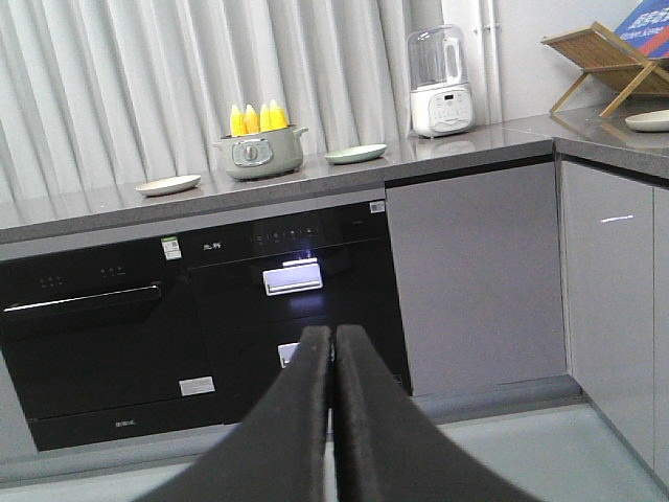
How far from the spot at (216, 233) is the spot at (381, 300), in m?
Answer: The distance is about 0.511 m.
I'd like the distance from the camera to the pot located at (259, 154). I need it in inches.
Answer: Its depth is about 58.8 in.
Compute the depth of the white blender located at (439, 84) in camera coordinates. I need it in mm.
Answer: 1786 mm from the camera.
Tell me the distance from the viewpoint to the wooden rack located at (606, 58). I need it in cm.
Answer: About 159.8 cm from the camera.
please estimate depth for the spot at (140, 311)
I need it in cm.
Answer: The camera is 151.4 cm from the spot at (140, 311).
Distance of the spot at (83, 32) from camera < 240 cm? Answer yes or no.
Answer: yes
